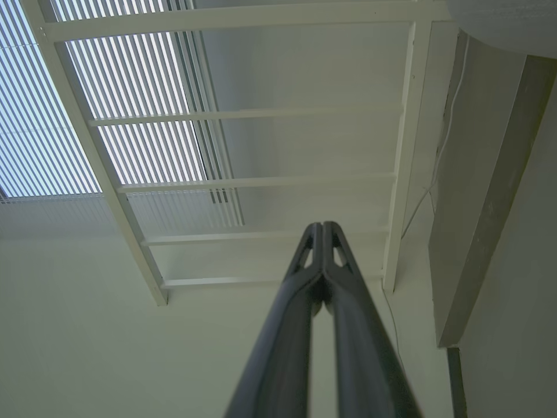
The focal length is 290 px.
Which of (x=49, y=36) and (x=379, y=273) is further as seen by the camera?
(x=379, y=273)

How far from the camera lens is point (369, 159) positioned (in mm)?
975

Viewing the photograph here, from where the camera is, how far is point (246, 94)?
859mm

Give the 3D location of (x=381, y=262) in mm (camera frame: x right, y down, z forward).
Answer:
(375, 196, 997)

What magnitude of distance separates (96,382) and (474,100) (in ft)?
4.868

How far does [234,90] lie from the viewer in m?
0.846

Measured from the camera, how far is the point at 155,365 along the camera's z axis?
3.395 feet

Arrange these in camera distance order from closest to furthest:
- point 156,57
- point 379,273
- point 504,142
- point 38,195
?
point 504,142 → point 156,57 → point 379,273 → point 38,195

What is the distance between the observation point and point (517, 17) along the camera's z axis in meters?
0.197

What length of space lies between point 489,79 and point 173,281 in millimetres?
1145

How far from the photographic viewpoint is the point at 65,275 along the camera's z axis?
118.4 centimetres

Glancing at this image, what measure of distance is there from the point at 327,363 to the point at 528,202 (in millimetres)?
763

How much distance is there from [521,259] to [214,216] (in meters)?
0.930

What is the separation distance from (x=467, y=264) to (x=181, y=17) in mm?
941

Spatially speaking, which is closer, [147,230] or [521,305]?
[521,305]

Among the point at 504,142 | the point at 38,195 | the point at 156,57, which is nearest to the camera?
the point at 504,142

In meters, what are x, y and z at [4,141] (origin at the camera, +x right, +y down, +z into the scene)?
(-1.021, -0.250, 1.140)

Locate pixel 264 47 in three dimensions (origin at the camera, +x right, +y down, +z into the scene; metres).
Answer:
(-0.038, -0.457, 0.809)

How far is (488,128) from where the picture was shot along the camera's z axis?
1.971ft

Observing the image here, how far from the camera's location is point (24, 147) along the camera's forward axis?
114.6 cm

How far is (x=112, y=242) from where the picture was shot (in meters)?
1.197

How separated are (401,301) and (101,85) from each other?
3.723 ft

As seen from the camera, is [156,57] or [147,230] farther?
[147,230]
